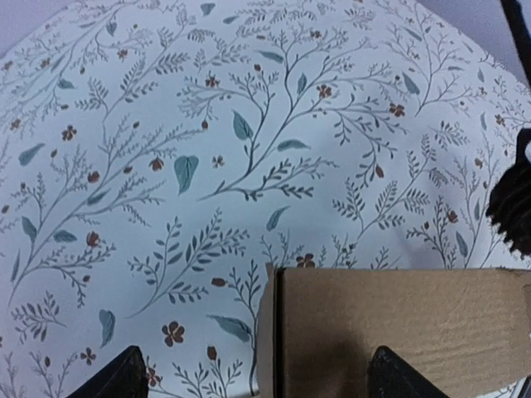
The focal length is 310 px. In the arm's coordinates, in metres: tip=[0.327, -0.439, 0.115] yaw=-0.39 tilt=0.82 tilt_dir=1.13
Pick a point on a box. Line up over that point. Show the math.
Box: pixel (459, 324)
Where the gripper would land: (248, 346)
Gap right in the picture ≈ 0.084 m
Gap up in the picture ≈ 0.009 m
Picture right, in the arm's axes = (cos(yaw), sin(yaw)) = (cos(-0.39), sin(-0.39)) = (0.925, -0.380)
Picture up, in the arm's axes = (-sin(yaw), cos(yaw)) = (0.380, 0.925)
Move = gap right × picture right + gap up × picture up = 0.084 × (0.925, -0.380) + 0.009 × (0.380, 0.925) = (0.081, -0.024) m
Goal = tip + move = (0.327, -0.439) + (0.081, -0.024) = (0.408, -0.463) m
Length of the move = √(0.081² + (-0.024)²) = 0.084 m
Lined up already (within 0.02 m)? 0.084 ≥ 0.02, so no
